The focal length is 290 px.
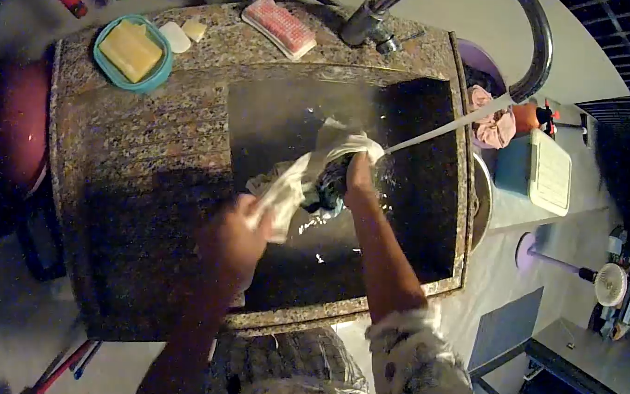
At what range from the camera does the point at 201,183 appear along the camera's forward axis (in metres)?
0.488

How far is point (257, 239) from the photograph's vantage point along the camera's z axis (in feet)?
1.317

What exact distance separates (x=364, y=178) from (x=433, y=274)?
0.286m

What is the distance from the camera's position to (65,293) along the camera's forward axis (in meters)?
0.384

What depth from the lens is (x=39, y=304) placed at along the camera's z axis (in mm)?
369

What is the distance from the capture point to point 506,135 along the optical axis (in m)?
0.818

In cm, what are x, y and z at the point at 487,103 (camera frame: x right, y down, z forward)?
(59.7, -33.1, 81.6)

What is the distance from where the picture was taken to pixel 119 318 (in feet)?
1.323

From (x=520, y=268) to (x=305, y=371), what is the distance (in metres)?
2.119

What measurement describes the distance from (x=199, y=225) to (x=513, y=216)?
1.332 m

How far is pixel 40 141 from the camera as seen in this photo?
371 millimetres

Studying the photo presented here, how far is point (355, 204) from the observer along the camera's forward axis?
49.8 cm

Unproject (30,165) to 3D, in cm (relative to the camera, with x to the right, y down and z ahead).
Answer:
(-58.0, -9.0, 37.2)

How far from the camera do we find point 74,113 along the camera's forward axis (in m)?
0.356

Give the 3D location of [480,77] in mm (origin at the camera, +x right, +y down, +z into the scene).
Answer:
(603, -436, 837)
